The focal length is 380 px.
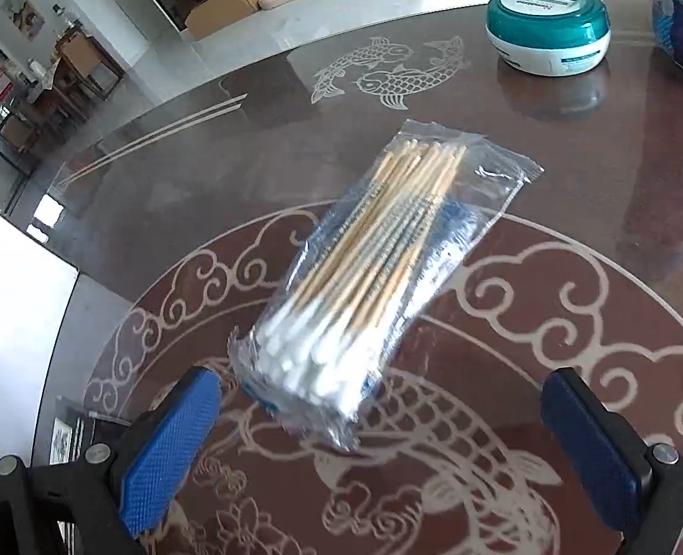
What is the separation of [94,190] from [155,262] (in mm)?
248

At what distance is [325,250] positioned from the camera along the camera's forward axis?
14.9 cm

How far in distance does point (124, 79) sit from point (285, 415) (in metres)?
4.471

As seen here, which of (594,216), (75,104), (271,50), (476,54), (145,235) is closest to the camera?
(594,216)

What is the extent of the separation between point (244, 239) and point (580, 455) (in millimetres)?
187

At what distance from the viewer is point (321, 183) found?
0.201 metres

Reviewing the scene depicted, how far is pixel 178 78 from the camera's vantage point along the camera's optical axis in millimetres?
2169

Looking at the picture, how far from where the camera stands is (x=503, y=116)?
168 millimetres

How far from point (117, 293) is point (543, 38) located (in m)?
0.316

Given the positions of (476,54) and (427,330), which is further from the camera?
(476,54)

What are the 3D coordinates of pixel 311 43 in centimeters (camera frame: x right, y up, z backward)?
(-3.2, 20.8, -29.8)

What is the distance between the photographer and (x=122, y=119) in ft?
7.839

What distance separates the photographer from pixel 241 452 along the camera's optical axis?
0.493 ft

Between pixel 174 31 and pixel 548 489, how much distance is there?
4420 mm

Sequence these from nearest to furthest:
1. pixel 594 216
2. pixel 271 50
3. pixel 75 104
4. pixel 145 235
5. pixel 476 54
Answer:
pixel 594 216 < pixel 476 54 < pixel 145 235 < pixel 271 50 < pixel 75 104

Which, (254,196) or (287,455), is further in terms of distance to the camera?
(254,196)

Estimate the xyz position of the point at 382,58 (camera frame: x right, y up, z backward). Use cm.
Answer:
(2.6, 15.4, -23.7)

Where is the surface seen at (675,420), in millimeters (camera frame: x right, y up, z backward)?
(106, -49, -82)

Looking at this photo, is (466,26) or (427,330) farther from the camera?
(466,26)

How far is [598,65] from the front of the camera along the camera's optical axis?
0.155 meters

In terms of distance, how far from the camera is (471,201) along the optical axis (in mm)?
142

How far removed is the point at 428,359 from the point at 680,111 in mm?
177

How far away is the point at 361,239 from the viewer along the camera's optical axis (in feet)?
0.470
